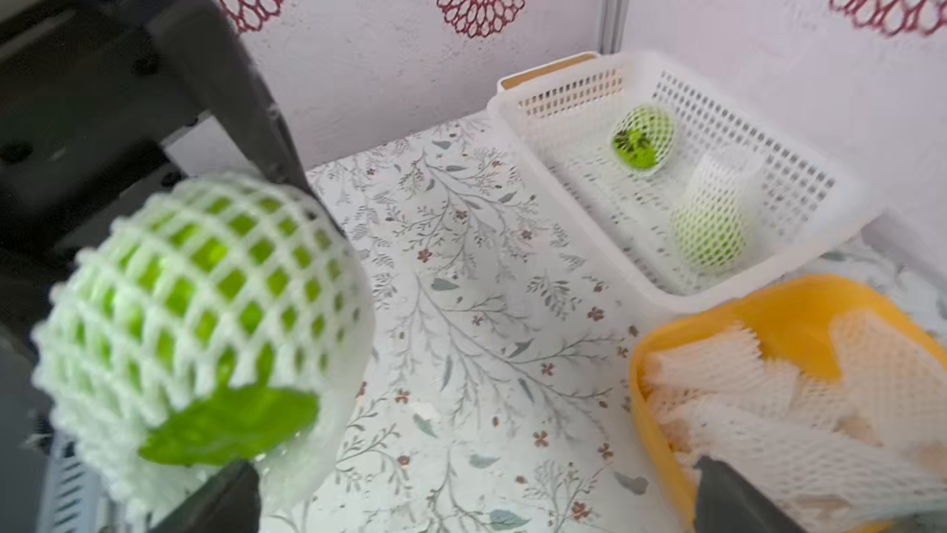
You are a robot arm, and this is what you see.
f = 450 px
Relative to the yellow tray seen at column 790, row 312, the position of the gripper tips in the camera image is lower.
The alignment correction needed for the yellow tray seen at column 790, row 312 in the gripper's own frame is 291 millimetres right and 164 millimetres down.
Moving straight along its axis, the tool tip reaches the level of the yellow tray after 288 millimetres.
